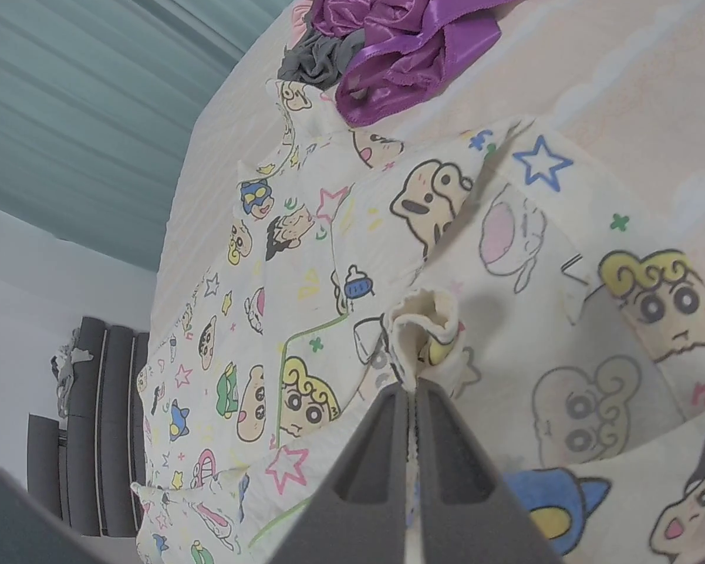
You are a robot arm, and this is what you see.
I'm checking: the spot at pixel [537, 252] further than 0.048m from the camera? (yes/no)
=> Yes
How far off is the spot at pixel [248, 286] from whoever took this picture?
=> Approximately 27.6cm
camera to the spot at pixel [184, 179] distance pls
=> Approximately 78.5cm
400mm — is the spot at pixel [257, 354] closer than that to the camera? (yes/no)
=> Yes
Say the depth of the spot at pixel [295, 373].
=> Approximately 17.4cm
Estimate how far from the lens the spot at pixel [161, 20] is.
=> Approximately 93.7cm
